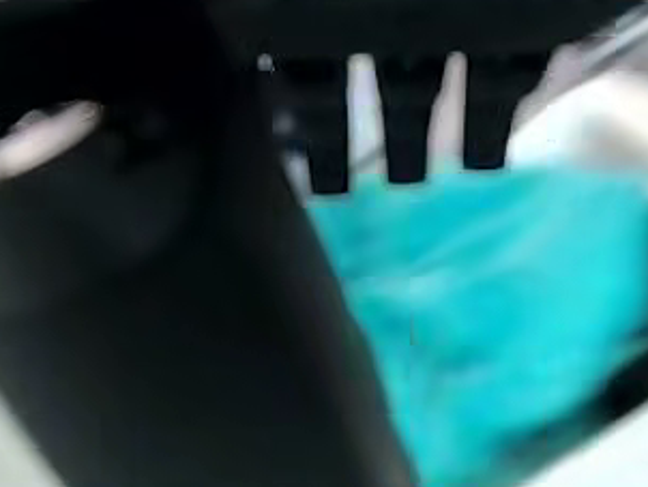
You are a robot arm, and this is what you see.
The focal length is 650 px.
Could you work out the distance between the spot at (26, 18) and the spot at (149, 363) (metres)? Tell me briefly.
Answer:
I get 0.038m.
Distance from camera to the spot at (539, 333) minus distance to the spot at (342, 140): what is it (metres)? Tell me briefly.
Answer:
The gap is 0.142m.
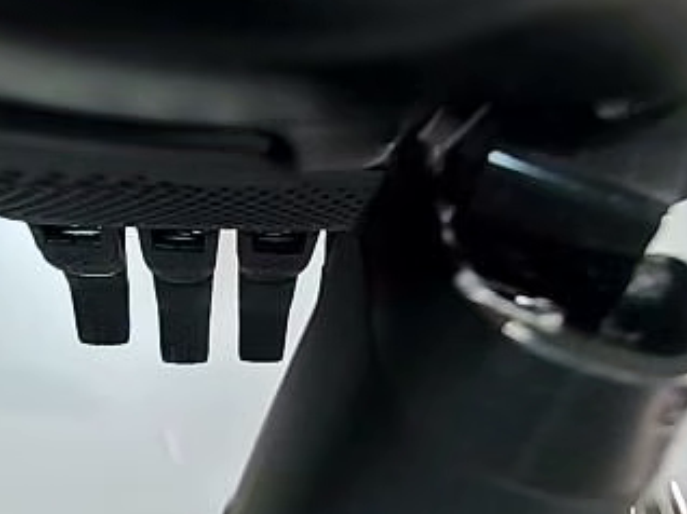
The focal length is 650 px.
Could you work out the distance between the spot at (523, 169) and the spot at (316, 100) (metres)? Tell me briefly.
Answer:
I get 0.018m.
